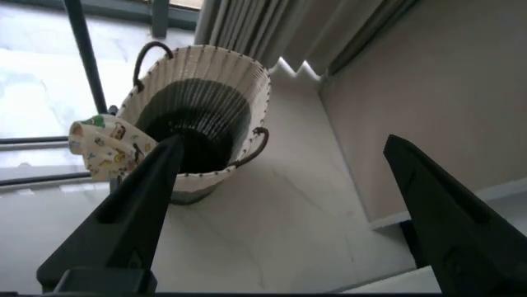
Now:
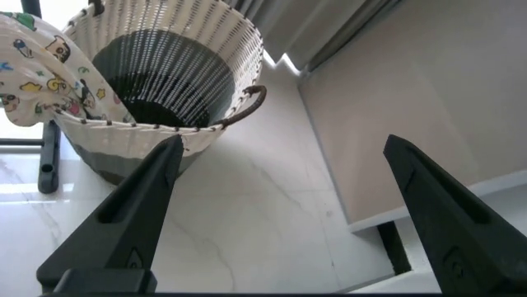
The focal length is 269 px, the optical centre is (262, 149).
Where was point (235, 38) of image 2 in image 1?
[248, 76]
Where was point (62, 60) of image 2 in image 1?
[121, 137]
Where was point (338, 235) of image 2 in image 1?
[359, 233]
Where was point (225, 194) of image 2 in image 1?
[252, 202]
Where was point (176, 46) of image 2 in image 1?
[201, 87]
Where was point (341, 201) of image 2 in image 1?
[362, 201]
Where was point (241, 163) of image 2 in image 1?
[266, 174]
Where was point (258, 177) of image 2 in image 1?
[282, 185]
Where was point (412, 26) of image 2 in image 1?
[425, 31]
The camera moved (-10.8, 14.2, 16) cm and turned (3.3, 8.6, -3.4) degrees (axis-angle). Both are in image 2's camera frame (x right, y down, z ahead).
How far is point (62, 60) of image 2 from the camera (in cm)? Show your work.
Same point in image 1: (121, 137)
Lens distortion: small
With the camera's turn undone = (121, 137) rotated by (-3.3, -8.6, 3.4) degrees = (66, 142)
Disparity in y = 142 - 60 = 82 px
Pixels from centre = 142 - 149 = -7 px
Depth = (focal length × move down - pixels from centre × move ahead) / disparity = (269 × 14.2 - (-7) × 16) / 82 = (3819.8 - (-112)) / 82 = 3931.8 / 82 = 47.9 cm
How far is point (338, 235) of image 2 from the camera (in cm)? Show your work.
Same point in image 1: (359, 233)
Lens distortion: small
With the camera's turn undone = (359, 233) rotated by (-3.3, -8.6, 3.4) degrees = (311, 251)
Disparity in x = 311 - 338 = -27 px
Pixels from centre = 311 - 262 = 49 px
Depth = (focal length × move right - pixels from centre × move ahead) / disparity = (269 × (-10.8) - 49 × 16) / (-27) = (-2905.2 - 784) / (-27) = -3689.2 / (-27) = 136.6 cm
